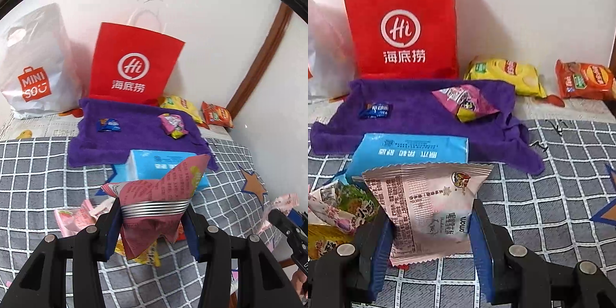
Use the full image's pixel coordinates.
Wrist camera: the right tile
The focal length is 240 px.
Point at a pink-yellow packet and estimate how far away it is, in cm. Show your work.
Position in the image: (466, 104)
Edge pixels: (453, 114), (477, 90)
Size in the image = sqrt((477 - 453)**2 + (114 - 90)**2) = 34 px
True size ~ 6.3 cm
Depth = focal length * true size / size in the image = 240 * 6.3 / 34 = 44.5 cm
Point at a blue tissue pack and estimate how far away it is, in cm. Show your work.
Position in the image: (412, 150)
Edge pixels: (351, 159), (467, 139)
Size in the image = sqrt((467 - 351)**2 + (159 - 139)**2) = 118 px
True size ~ 16.3 cm
Depth = focal length * true size / size in the image = 240 * 16.3 / 118 = 33.2 cm
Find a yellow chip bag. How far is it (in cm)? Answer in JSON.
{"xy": [505, 75], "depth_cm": 51.5}
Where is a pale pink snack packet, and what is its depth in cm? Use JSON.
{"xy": [427, 207], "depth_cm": 10.2}
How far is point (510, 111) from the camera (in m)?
0.394
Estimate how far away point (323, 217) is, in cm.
24.6
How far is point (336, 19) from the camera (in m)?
0.545
